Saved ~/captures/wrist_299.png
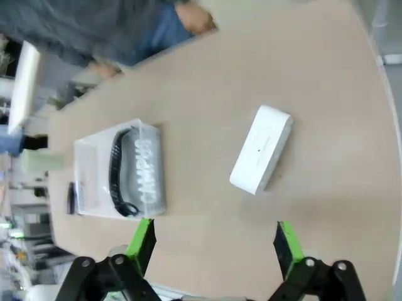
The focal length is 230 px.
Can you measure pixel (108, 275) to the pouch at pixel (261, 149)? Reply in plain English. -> The distance is about 0.276 m.
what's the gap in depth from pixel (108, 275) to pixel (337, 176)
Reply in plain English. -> Roughly 0.234 m.
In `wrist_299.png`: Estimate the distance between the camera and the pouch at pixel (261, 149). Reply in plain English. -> It's 0.323 m away.
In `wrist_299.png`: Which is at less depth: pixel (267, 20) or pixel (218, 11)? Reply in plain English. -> Looks like pixel (267, 20).
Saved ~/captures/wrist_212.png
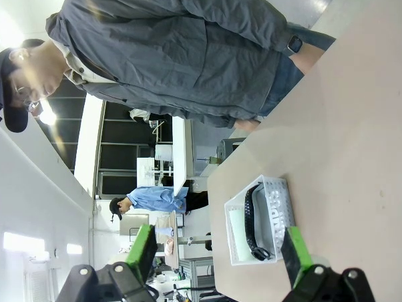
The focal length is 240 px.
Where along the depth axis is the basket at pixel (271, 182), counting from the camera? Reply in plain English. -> 0.553 m or so.
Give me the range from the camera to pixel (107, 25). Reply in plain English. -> That's 0.471 m.
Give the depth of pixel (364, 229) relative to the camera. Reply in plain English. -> I'd say 0.330 m.
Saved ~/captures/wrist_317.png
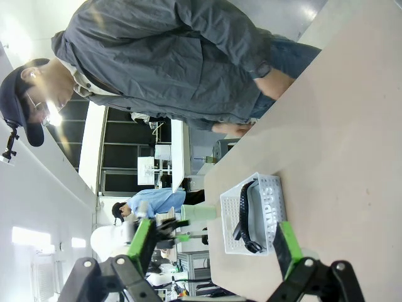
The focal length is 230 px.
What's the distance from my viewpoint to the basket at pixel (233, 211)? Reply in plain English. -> Depth: 0.797 m.
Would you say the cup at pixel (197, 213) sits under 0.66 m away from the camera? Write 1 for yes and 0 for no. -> 0
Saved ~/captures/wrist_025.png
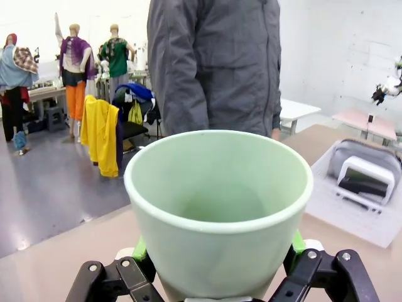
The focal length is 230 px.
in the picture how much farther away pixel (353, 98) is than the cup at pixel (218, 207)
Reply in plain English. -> by 2.487 m
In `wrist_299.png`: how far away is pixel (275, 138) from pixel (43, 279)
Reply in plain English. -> Straight line: 2.411 m.
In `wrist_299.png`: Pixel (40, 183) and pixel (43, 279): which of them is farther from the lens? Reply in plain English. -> My answer is pixel (40, 183).
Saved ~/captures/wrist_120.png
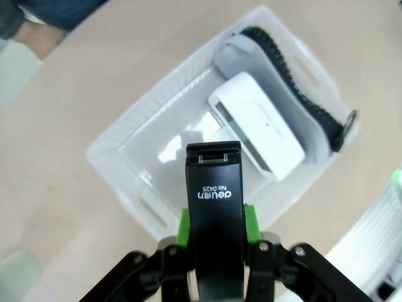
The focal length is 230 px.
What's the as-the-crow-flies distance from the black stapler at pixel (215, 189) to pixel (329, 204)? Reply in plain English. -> About 0.327 m apart.
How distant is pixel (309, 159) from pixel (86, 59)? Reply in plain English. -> ~0.352 m
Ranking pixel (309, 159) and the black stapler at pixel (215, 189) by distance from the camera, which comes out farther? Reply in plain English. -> Looks like pixel (309, 159).
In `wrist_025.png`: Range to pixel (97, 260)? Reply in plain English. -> That's 0.272 m.
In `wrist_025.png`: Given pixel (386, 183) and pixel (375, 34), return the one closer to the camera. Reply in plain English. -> Pixel (386, 183) is closer.
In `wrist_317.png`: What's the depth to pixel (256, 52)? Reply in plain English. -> Estimated at 0.482 m.
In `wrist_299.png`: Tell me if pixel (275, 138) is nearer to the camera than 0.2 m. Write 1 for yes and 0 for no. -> 0
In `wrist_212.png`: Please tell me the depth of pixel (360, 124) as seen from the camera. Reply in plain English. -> 0.359 m from the camera.
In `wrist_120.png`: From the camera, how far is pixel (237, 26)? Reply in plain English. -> Roughly 0.246 m from the viewpoint.
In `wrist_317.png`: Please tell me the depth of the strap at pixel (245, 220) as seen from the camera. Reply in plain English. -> I'd say 0.556 m.
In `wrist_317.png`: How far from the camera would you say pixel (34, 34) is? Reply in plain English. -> Looks like 3.007 m.
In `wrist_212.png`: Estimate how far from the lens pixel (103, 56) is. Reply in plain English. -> It's roughly 0.537 m from the lens.
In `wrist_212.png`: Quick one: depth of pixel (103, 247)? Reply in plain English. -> Estimated at 4.826 m.
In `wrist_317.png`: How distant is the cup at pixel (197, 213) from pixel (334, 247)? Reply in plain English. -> My estimate is 0.730 m.
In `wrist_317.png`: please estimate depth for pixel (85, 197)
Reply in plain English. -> Its depth is about 4.278 m.
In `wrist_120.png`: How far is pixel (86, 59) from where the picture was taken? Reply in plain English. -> It's roughly 0.302 m from the lens.
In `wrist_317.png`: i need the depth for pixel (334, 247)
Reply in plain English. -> Close to 0.371 m.
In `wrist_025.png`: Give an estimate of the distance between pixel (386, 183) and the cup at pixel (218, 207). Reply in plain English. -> Around 0.451 m.
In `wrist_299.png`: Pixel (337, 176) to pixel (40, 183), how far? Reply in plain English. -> Close to 2.584 m.
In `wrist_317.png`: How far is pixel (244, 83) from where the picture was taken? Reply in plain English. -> Around 0.635 m.
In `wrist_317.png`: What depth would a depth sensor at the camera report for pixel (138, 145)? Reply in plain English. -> Estimated at 5.524 m.
